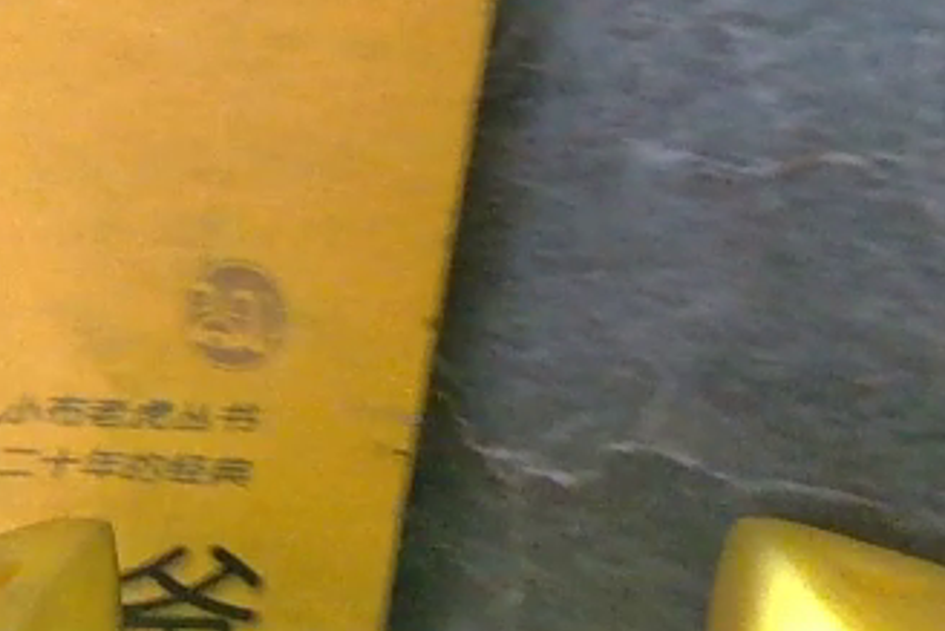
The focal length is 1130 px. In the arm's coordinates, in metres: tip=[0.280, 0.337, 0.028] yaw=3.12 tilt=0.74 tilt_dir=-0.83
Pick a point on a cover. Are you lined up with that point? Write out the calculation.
Cover: pixel (70, 47)
Spot straight below the gripper: (506, 536)
Offset right in the picture ~ -0.030 m
Offset up in the picture ~ 0.045 m
Picture right, in the arm's axes = (cos(yaw), sin(yaw)) = (cos(3.12), sin(3.12)) = (-1.000, 0.022)
Picture up, in the arm's axes = (-sin(yaw), cos(yaw)) = (-0.022, -1.000)
Move = offset right * picture right + offset up * picture up = -0.030 * (-1.000, 0.022) + 0.045 * (-0.022, -1.000) = (0.029, -0.046) m
New position = tip + move = (0.280, 0.337) + (0.029, -0.046) = (0.309, 0.291) m
Length of the move = sqrt(0.029**2 + (-0.046)**2) = 0.054 m
Lined up (within 0.02 m)? 0.054 >= 0.02, so no
